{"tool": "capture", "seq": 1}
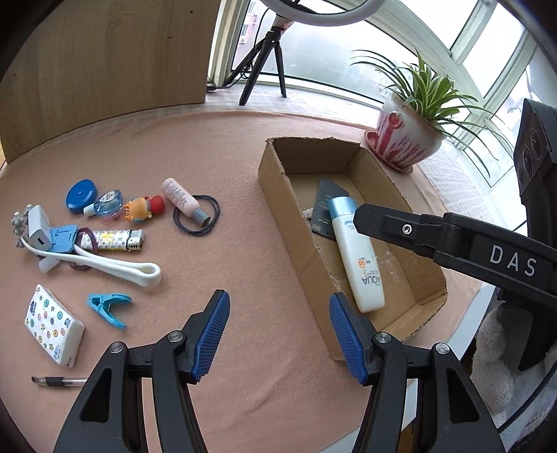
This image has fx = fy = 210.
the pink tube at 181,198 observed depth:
21 cm
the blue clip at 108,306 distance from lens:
15 cm
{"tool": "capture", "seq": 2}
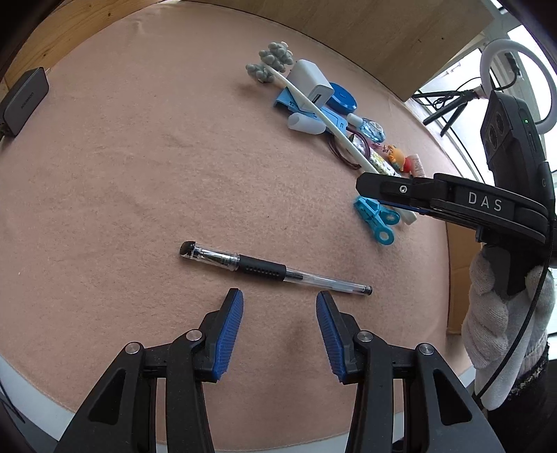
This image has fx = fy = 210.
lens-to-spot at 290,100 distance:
17 cm
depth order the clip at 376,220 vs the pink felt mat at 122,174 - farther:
the clip
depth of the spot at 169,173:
12 cm
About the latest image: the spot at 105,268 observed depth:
9 cm
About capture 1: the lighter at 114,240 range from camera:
18 cm
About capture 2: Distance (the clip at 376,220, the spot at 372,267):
4 cm
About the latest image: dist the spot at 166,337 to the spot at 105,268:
5 cm
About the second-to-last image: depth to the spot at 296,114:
41 cm
